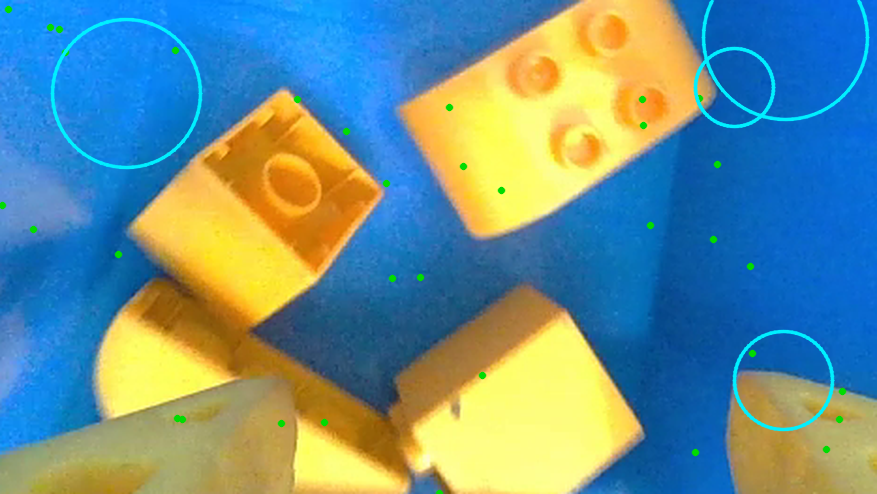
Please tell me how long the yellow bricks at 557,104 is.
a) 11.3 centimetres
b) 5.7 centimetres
b
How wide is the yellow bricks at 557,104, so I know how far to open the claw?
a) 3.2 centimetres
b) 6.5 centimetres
a
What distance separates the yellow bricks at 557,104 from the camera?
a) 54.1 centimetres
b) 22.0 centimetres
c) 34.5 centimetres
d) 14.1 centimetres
d
